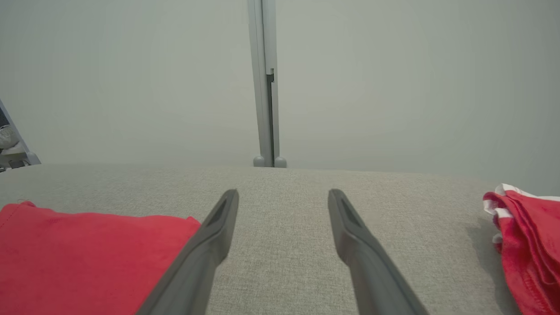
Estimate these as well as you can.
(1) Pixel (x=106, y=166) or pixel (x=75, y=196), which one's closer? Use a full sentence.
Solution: In the depth comparison of pixel (x=75, y=196) and pixel (x=106, y=166), the closer one is pixel (x=75, y=196).
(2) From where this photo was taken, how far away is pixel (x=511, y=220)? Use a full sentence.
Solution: The distance from the camera to pixel (x=511, y=220) comes out to 18.4cm.
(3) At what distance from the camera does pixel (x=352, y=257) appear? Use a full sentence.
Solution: Pixel (x=352, y=257) has a depth from the camera of 7.5cm.
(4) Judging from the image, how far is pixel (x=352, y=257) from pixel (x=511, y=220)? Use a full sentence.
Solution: The estimated distance from pixel (x=511, y=220) to pixel (x=352, y=257) is 20.9cm.
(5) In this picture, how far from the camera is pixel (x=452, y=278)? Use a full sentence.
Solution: The distance from the camera to pixel (x=452, y=278) comes out to 18.4cm.
